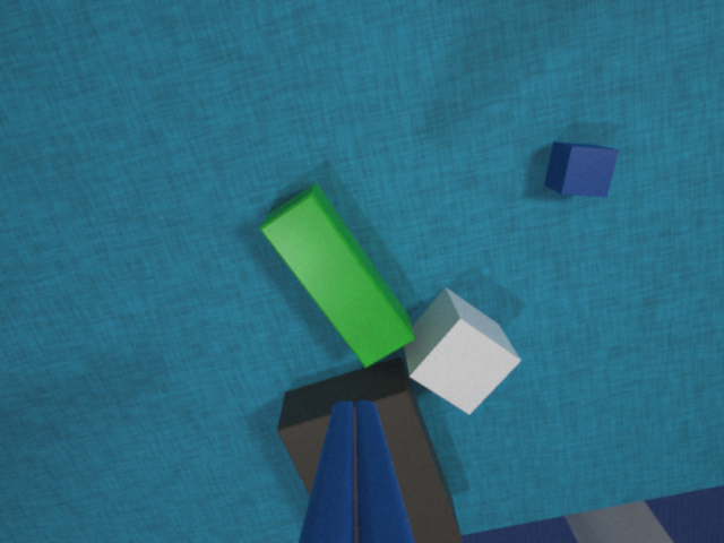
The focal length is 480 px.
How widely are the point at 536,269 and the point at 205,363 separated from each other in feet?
0.669

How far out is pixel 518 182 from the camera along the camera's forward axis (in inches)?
10.19

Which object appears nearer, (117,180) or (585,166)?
(585,166)

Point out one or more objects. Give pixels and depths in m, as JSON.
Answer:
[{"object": "block", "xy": [338, 275], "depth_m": 0.244}, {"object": "box", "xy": [401, 438], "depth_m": 0.270}, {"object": "cube", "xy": [580, 169], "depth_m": 0.234}]

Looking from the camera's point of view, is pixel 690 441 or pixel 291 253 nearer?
pixel 291 253

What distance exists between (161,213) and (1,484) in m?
0.227

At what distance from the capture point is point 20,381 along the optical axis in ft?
0.971

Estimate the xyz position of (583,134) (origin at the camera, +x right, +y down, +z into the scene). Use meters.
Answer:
(0.114, -0.071, 0.251)

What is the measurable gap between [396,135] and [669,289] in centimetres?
18.3

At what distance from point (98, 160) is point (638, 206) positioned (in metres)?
0.289

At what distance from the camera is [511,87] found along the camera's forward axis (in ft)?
0.794

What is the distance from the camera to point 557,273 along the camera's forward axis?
27.7 centimetres

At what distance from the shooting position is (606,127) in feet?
0.819

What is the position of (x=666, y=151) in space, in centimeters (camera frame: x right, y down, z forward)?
(16.0, -6.3, 25.4)

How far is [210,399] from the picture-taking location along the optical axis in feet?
0.994

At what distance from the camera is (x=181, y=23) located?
0.229 meters

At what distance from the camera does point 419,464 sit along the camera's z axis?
0.906ft
